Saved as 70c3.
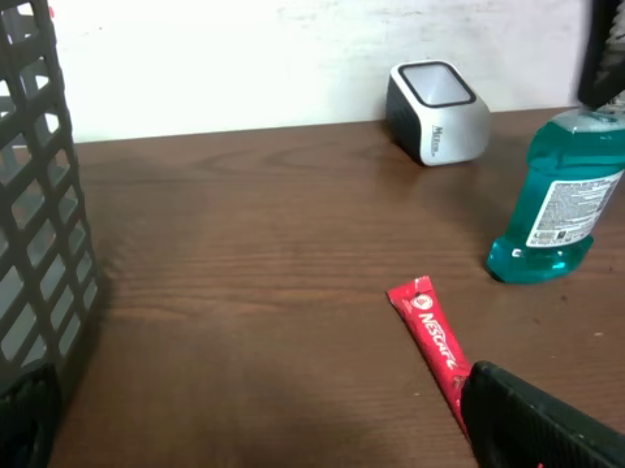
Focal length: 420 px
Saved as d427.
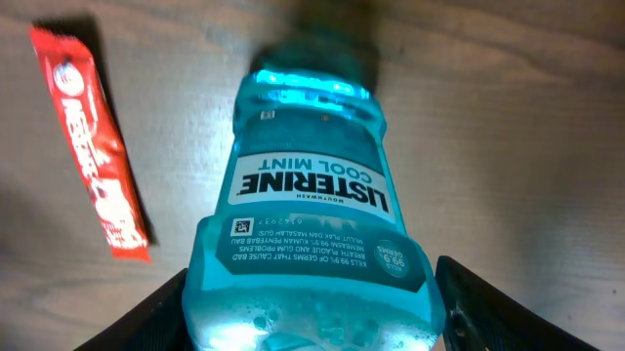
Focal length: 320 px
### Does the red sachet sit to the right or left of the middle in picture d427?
left

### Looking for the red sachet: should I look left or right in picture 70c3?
right

